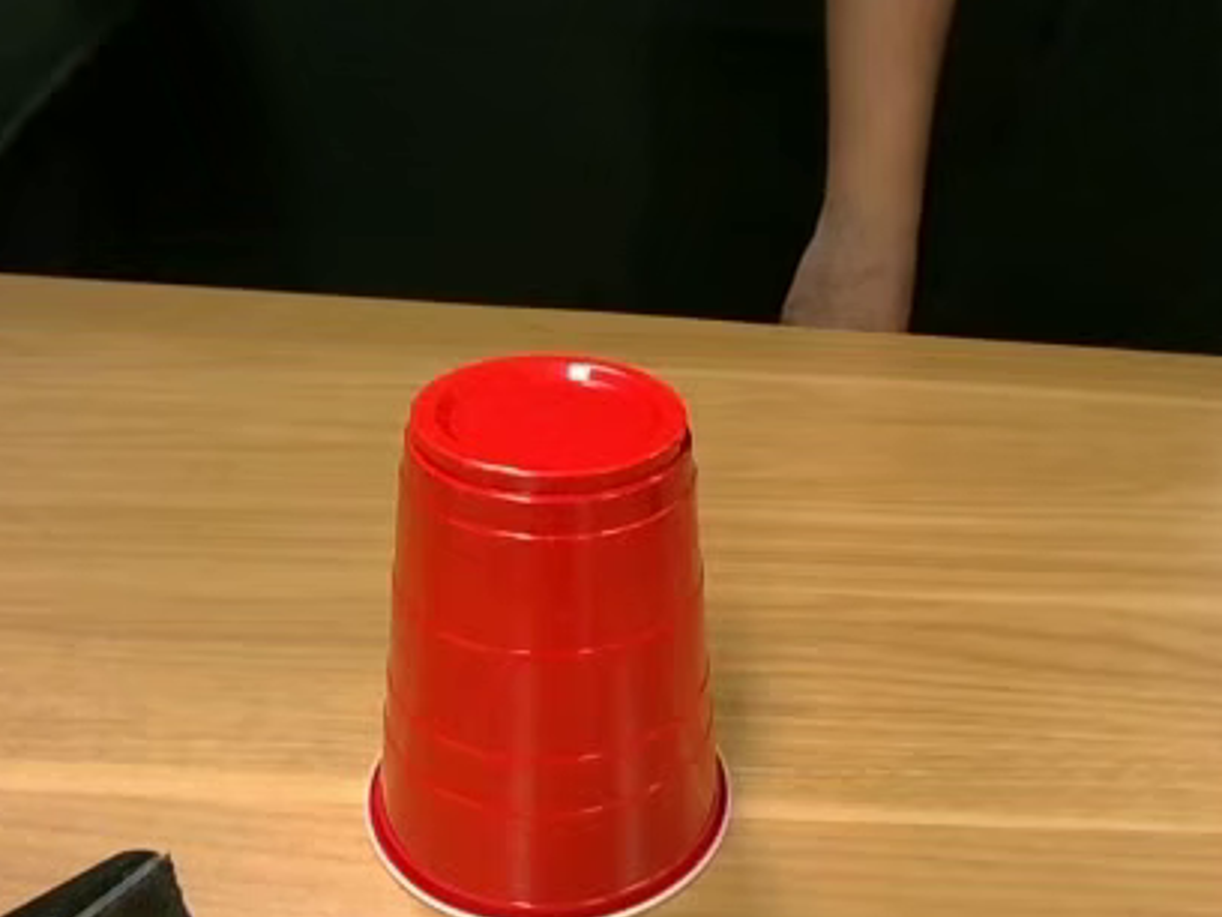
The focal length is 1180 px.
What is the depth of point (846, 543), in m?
0.437
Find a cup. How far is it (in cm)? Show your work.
Position in the image: (552, 786)
Edge pixels: (393, 644), (705, 644)
Size in pixels = 705 - 393 = 312 px
Real size ~ 7.1 cm
Depth = focal length * real size / size in pixels = 1180 * 7.1 / 312 = 26.9 cm
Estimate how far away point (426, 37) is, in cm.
66.9
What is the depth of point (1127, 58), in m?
0.609
